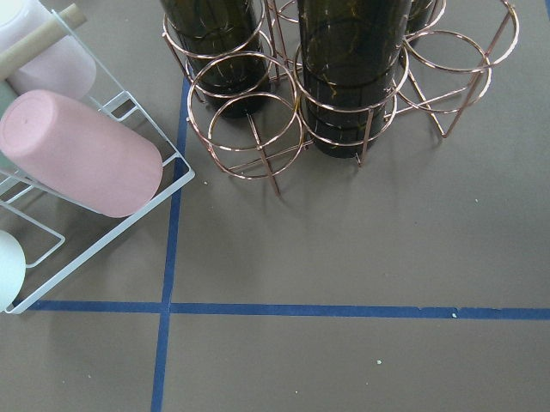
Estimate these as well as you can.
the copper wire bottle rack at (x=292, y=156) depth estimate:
41.0 cm
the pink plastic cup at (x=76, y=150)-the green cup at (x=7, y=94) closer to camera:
The pink plastic cup
